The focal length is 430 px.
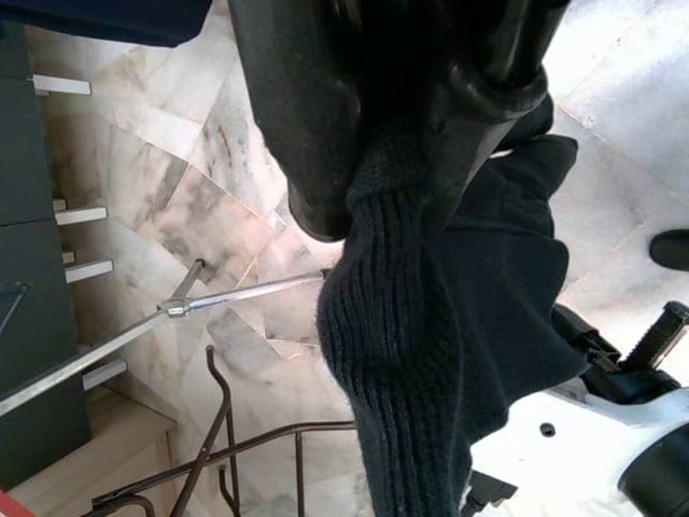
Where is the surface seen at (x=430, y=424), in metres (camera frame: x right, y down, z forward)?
(0.012, 0.021, 0.058)

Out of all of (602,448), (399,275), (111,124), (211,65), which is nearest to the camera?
(399,275)

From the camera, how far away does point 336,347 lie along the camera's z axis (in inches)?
2.40

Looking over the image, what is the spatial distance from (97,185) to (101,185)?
2.6cm

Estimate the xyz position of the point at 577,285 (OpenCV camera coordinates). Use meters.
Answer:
(0.447, 0.039, 0.818)

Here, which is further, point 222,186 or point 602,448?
point 222,186

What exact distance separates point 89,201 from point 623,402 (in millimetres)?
1632

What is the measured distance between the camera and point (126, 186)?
1349mm

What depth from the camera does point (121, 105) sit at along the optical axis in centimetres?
127.3

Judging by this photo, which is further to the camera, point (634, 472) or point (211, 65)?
point (211, 65)

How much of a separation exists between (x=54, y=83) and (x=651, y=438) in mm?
1502

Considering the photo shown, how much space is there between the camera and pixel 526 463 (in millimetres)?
202

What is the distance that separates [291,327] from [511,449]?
985 mm

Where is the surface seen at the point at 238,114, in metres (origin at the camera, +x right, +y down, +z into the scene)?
(-0.261, -0.376, 1.075)

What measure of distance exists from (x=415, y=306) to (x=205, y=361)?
1410 millimetres

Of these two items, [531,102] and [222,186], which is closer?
[531,102]

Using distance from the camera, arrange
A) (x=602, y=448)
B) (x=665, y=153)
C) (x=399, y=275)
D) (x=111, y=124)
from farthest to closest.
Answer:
(x=111, y=124) → (x=665, y=153) → (x=602, y=448) → (x=399, y=275)

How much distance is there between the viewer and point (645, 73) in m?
0.69

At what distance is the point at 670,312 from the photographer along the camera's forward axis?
0.22 metres

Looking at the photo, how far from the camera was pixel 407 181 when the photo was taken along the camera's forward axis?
6.1 centimetres

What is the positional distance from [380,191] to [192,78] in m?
1.23

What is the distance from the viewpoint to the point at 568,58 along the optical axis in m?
0.73

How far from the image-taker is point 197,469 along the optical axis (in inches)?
36.98
